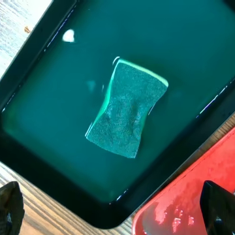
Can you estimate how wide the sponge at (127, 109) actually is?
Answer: approximately 47 millimeters
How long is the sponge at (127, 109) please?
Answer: approximately 94 millimeters
